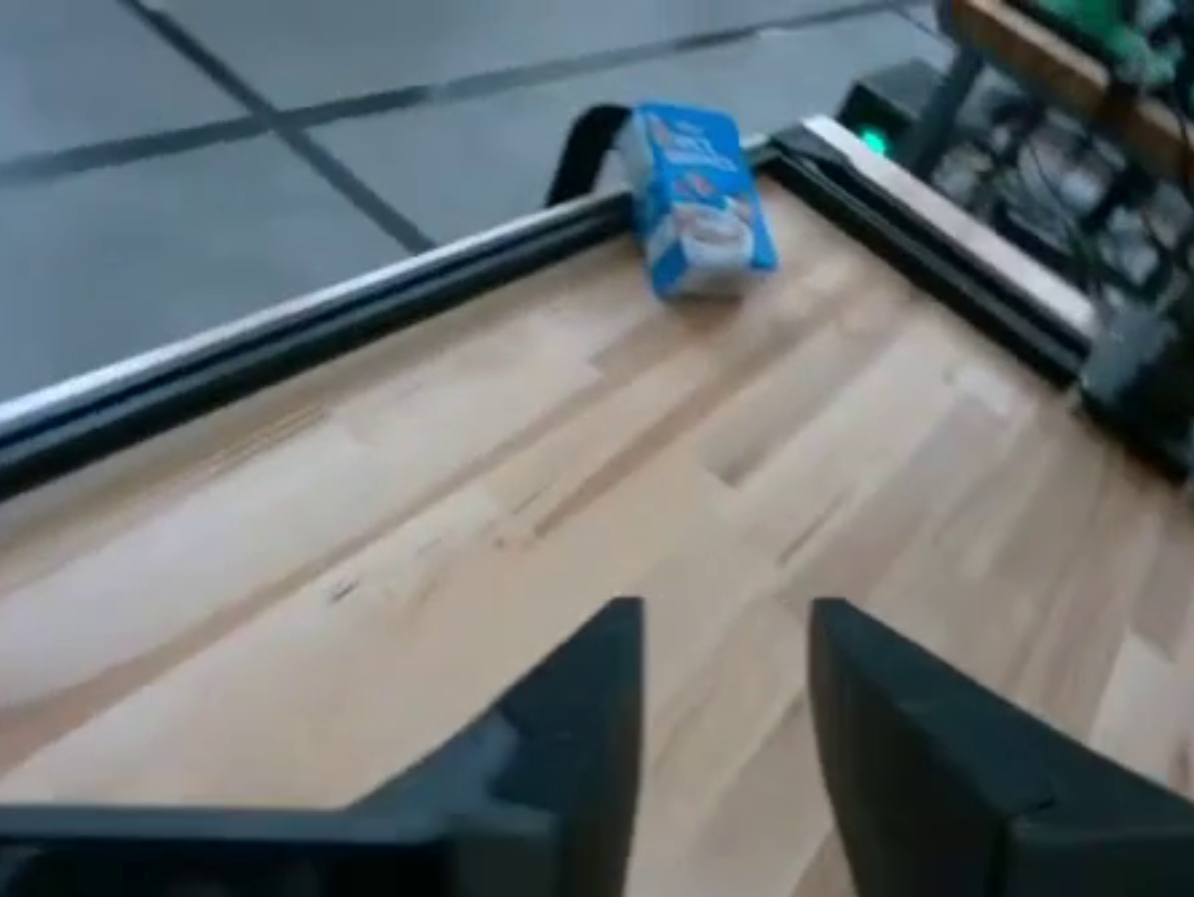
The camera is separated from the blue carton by 22 inches.
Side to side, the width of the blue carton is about 3 inches.
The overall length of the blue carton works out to 5 inches.
